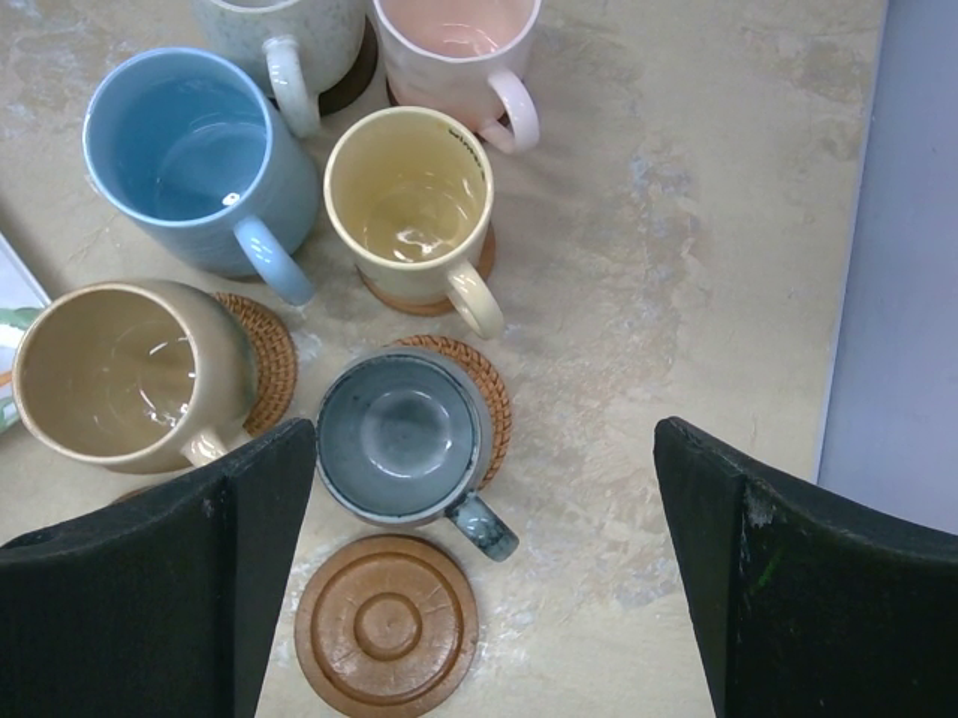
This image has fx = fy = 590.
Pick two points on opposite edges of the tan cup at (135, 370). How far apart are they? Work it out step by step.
Physical size ≈ 9.1 cm
Edges: (135, 280), (135, 473)
Apparent size = 473 − 280 = 193 px
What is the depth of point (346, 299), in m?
0.375
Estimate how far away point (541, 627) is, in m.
0.367
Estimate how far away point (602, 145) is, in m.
0.397
